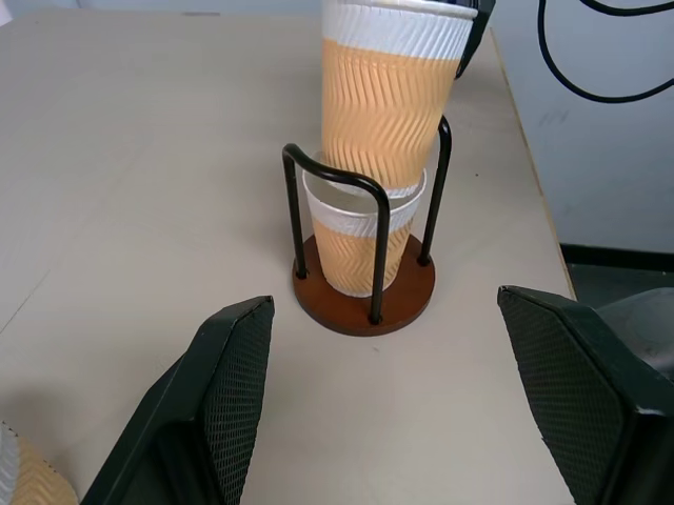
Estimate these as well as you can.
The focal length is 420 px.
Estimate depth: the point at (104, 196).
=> Around 35.4 centimetres.
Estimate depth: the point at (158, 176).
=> Around 37.0 centimetres.
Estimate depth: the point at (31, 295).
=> Around 29.2 centimetres.
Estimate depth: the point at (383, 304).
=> Around 28.3 centimetres.
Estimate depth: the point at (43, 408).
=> Around 24.4 centimetres.
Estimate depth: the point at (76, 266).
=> Around 30.8 centimetres.
